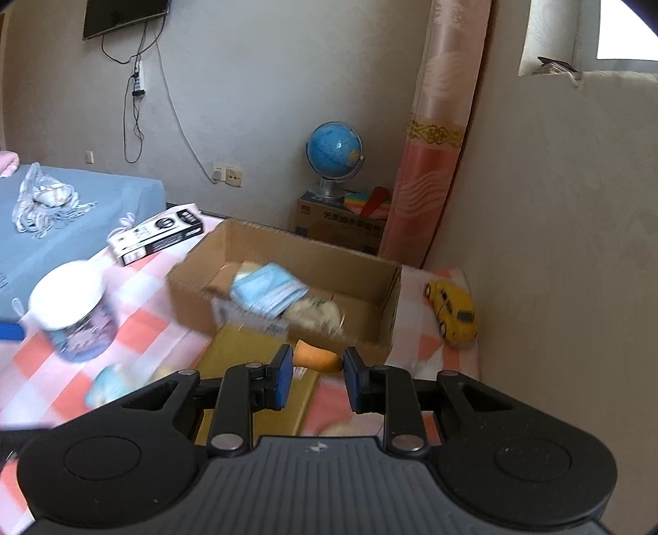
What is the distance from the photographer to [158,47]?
999 mm

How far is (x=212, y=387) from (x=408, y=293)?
1.232 ft

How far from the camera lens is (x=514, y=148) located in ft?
1.186

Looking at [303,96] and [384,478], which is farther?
[303,96]

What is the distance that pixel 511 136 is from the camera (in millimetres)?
375

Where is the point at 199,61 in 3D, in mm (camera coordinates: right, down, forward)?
(-541, -991, 1032)

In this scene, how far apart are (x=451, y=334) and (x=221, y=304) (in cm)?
26.6

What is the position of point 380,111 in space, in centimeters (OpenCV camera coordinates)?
(22.9, -65.2, 102.6)

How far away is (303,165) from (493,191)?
3.068 ft

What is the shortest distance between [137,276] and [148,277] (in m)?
0.018

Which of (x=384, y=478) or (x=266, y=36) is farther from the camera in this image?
(x=266, y=36)

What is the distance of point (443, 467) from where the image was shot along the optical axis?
4.7 centimetres

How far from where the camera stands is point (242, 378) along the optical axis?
8.3 cm

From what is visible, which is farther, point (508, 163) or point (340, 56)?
point (340, 56)

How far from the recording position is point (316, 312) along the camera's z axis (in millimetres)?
314

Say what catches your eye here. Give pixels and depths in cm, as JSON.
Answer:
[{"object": "gold tissue pack", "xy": [250, 346], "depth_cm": 23.9}, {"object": "yellow toy car", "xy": [452, 313], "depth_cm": 35.4}]

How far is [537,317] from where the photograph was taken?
237mm

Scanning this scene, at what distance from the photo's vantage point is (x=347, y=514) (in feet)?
0.126
